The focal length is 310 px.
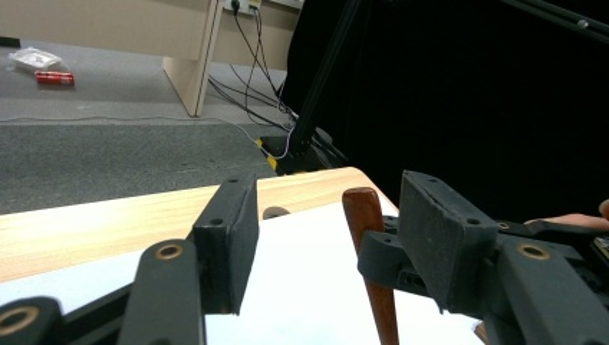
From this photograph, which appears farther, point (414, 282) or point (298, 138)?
point (298, 138)

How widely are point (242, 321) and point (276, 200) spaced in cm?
21.1

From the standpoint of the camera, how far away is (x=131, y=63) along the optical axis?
196.5 cm

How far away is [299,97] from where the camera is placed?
1.695m

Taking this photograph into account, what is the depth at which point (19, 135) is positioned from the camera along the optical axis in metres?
1.223

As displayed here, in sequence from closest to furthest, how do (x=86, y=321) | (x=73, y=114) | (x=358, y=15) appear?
(x=86, y=321) < (x=358, y=15) < (x=73, y=114)

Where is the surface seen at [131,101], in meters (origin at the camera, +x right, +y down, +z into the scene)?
(-0.924, -0.384, 1.661)

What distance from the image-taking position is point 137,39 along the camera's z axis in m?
1.355

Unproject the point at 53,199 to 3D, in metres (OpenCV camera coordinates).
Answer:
(-0.865, 0.091, 1.069)

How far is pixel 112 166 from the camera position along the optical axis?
127.7 cm

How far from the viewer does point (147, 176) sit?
4.285 feet

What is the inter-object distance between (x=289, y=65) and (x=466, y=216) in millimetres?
1714

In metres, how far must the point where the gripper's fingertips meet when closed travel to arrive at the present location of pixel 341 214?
0.382

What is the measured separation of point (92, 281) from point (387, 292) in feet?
0.912

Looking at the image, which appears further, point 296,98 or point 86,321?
point 296,98

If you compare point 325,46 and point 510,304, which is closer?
point 510,304

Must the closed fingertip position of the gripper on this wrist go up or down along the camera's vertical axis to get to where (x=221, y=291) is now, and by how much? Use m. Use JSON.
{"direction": "down", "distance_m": 0.020}

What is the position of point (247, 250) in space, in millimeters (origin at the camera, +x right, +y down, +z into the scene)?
(-15, 21, 85)

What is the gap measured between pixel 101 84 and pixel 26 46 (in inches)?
18.50

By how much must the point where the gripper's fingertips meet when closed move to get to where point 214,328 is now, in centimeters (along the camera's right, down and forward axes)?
(-9.4, 14.1, 18.2)

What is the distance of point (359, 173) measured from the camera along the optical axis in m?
0.643

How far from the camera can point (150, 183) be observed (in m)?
1.279

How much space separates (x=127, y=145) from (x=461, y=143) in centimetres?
140.2

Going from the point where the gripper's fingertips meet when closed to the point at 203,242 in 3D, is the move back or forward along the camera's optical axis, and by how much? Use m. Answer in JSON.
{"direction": "back", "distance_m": 0.043}

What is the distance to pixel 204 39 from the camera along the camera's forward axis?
149.2cm

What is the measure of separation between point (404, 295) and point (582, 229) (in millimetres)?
300

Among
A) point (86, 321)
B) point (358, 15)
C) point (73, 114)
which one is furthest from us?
point (73, 114)
